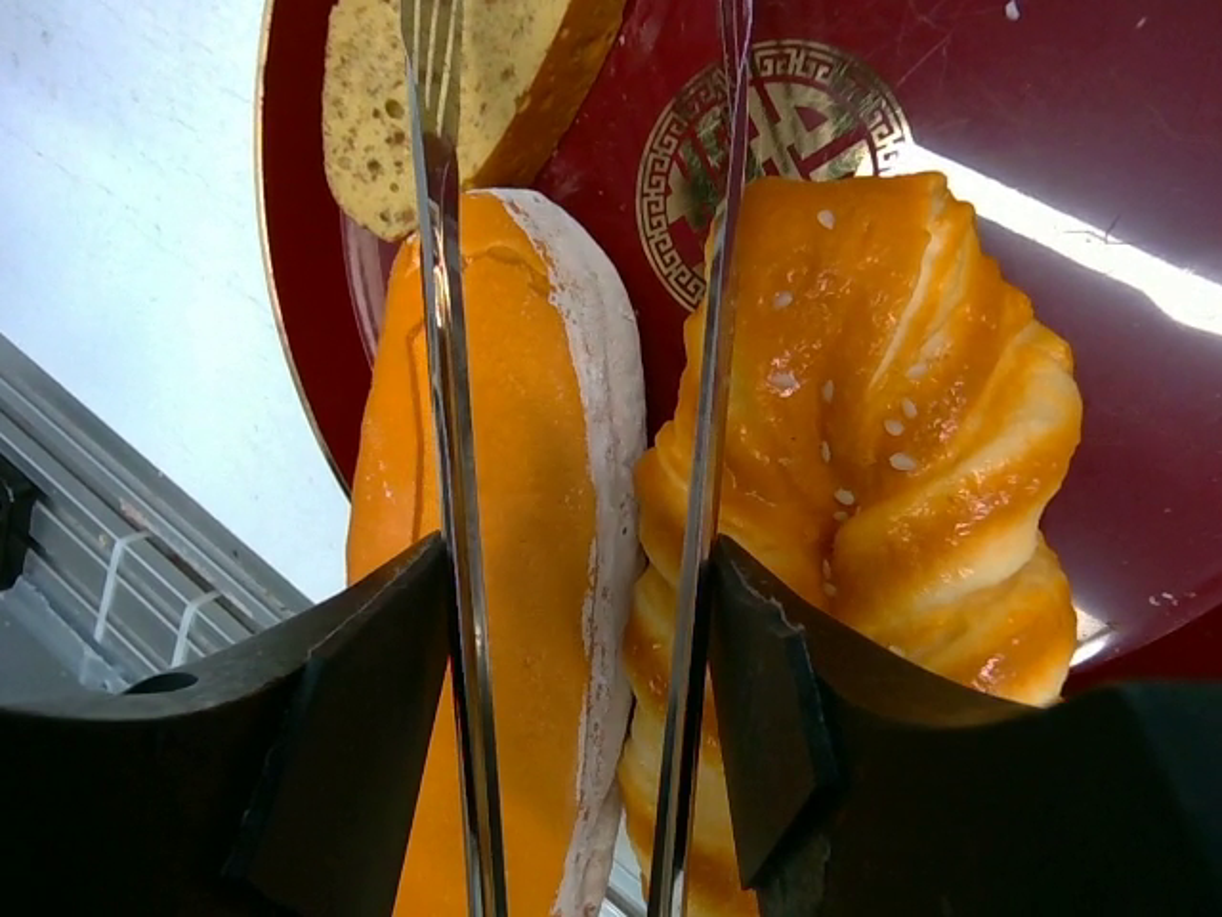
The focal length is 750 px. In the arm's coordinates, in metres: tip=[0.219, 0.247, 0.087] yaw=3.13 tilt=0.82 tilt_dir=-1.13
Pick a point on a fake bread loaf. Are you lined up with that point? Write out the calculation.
Fake bread loaf: at (558, 386)
Spot straight below the gripper: (628, 526)
Gap right in the image ~ -0.016 m
Gap up in the image ~ 0.032 m
Image right, in the arm's axes = (cos(yaw), sin(yaw)) = (cos(3.13), sin(3.13)) = (-1.000, 0.012)
Image up, in the arm's axes = (-sin(yaw), cos(yaw)) = (-0.012, -1.000)
Move = gap right * image right + gap up * image up = -0.016 * (-1.000, 0.012) + 0.032 * (-0.012, -1.000) = (0.016, -0.032) m
Target = tip + move = (0.219, 0.247) + (0.016, -0.032) = (0.235, 0.215) m
Distance to move = sqrt(0.016**2 + (-0.032)**2) = 0.036 m
Lined up (within 0.02 m)? 0.036 >= 0.02, so no
